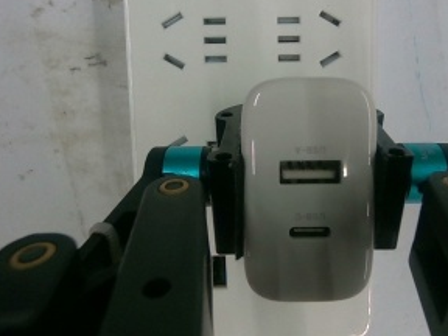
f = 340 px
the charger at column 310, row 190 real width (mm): 34
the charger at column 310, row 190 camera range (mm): 89
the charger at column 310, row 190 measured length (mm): 60
